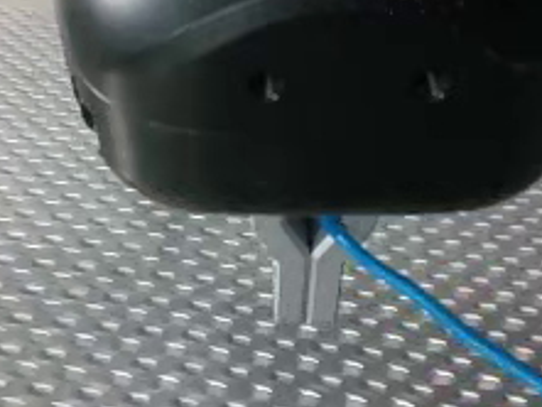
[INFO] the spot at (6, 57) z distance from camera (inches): 21.9
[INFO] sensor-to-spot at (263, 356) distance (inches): 13.1
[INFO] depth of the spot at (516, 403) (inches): 12.8
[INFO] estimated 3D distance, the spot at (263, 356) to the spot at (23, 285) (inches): 4.8
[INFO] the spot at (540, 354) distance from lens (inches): 13.7
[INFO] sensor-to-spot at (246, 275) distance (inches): 14.8
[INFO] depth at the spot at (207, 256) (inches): 15.3
